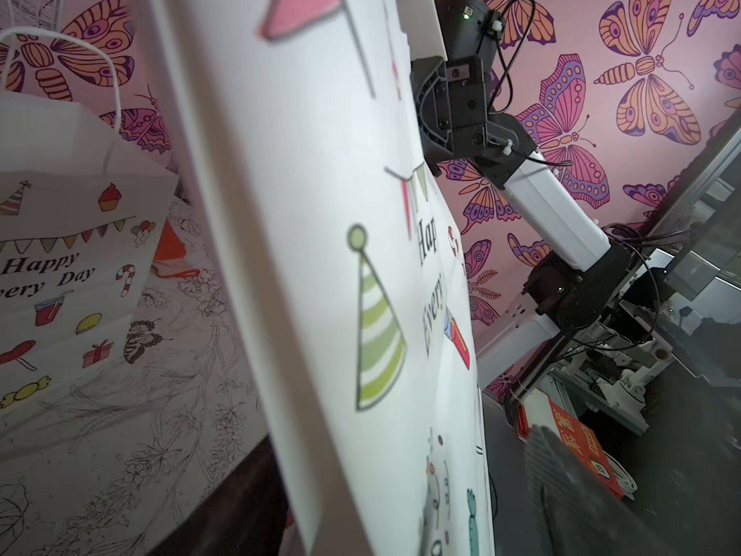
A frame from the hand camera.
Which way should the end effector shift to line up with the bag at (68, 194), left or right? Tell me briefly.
My answer: left.

